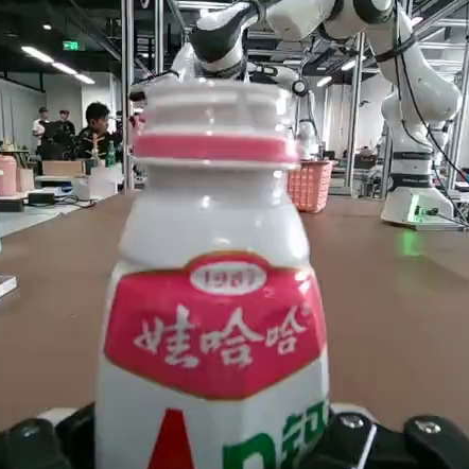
whats the distance gripper tips -> the bottle seen at [213, 388]
approx. 3.0 inches
Lateral shift needed to align the end effector with the red-pink label seen at [221, 327]?
0.2 inches right
Vertically, in the tool's frame, how far is it from the tool tip's line to the red-pink label seen at [221, 327]?
1.7 inches up
